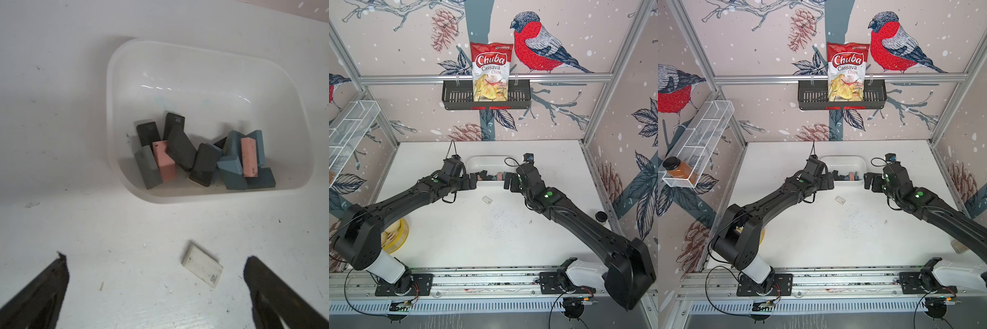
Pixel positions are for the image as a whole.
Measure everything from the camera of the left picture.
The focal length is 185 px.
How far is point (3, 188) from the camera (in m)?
0.189
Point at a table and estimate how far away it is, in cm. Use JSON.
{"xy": [5, 142], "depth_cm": 19.9}
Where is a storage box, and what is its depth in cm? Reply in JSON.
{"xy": [177, 71], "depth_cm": 23.7}
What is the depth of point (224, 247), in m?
0.235
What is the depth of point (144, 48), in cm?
20.1
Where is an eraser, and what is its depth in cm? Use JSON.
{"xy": [202, 268], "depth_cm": 21.2}
